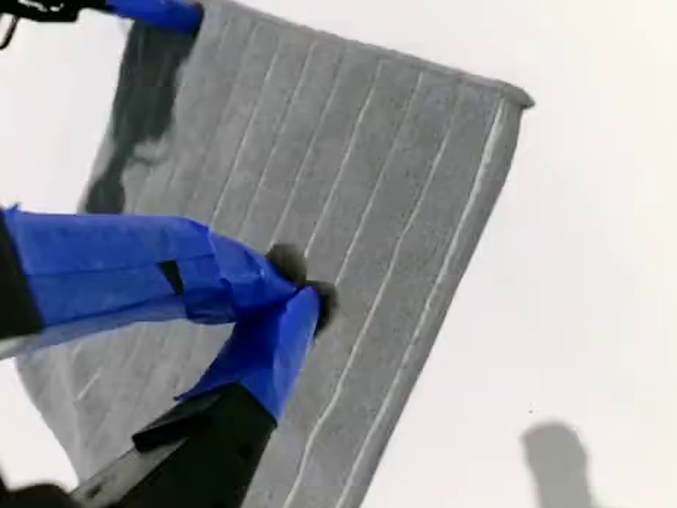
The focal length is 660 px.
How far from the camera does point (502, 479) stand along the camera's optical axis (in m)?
0.239

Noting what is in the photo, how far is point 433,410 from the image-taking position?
26.1 centimetres

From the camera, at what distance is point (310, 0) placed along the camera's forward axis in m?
0.323

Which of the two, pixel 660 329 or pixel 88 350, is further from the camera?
pixel 88 350

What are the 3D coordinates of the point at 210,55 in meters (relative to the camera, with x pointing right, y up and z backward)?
(-0.072, 0.112, -0.373)

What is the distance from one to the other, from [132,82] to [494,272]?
28.4 cm

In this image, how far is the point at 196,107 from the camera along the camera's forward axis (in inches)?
14.81

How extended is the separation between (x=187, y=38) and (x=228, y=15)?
0.037 m

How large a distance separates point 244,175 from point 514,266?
156 millimetres

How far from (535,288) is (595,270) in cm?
2.3

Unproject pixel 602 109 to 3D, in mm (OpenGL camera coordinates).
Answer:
(92, 50, -227)

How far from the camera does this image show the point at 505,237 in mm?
248

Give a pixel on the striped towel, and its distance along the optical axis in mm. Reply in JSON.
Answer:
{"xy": [369, 168], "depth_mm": 277}

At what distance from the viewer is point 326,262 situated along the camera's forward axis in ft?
0.960

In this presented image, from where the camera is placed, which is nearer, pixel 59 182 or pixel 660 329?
pixel 660 329

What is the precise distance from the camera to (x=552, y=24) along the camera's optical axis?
239mm

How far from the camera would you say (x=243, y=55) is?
353mm

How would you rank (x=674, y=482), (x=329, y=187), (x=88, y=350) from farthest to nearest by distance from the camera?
(x=88, y=350) → (x=329, y=187) → (x=674, y=482)
